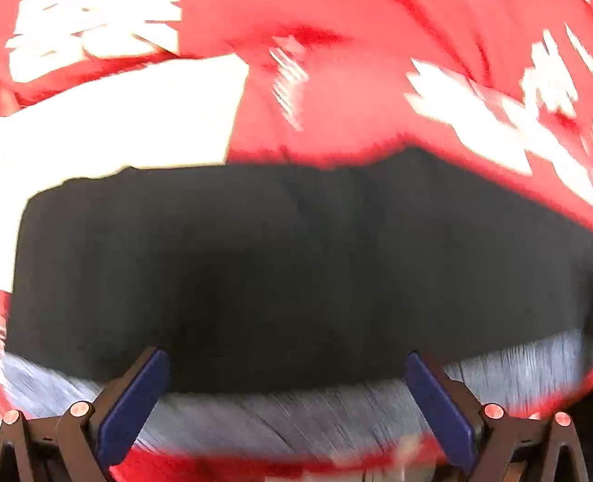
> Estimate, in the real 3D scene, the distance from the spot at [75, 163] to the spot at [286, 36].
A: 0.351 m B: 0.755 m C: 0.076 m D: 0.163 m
A
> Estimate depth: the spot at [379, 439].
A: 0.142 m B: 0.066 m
A
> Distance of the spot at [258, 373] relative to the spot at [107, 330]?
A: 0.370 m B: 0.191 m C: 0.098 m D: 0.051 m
C
